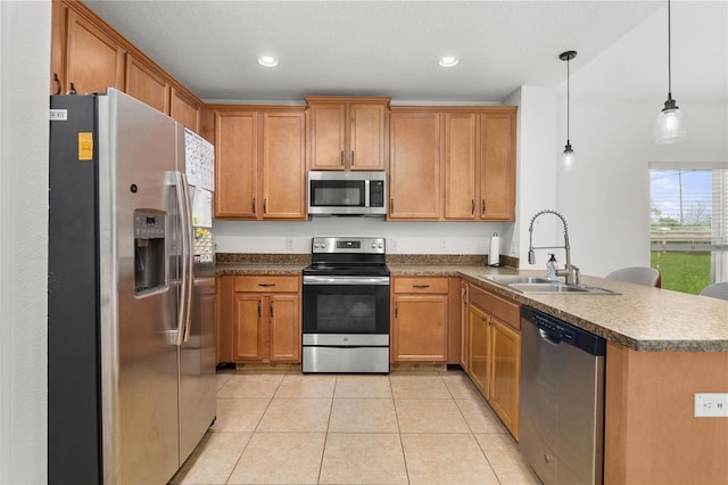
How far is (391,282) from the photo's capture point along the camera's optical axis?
10.9ft

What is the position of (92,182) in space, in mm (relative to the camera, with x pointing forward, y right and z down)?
(1372, -984, -217)

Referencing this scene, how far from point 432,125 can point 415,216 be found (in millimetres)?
864

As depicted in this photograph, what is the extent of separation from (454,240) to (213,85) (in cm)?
271

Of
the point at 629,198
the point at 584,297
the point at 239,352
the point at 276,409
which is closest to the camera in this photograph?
the point at 584,297

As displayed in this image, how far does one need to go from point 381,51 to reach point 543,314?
2.10 m

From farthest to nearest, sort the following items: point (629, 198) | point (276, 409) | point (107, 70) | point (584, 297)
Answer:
1. point (629, 198)
2. point (276, 409)
3. point (107, 70)
4. point (584, 297)

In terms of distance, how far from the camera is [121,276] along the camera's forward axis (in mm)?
1410

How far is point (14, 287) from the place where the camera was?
0.72 meters

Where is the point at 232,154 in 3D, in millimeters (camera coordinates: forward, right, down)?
(3520, -1223, -820)

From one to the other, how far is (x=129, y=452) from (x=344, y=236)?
265 cm

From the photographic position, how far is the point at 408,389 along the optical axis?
298 cm

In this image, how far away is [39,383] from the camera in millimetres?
793

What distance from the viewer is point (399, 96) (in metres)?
3.65

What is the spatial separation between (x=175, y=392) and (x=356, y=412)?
1.24 metres

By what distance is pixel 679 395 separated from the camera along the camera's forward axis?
4.06ft

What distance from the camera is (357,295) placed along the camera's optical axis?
3271 millimetres

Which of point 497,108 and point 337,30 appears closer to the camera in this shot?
point 337,30

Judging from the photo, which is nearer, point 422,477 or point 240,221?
point 422,477

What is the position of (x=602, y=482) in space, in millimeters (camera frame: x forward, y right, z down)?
(1345, 847, 851)

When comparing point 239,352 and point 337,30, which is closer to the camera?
point 337,30

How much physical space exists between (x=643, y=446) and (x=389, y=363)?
86.7 inches

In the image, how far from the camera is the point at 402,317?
333 centimetres
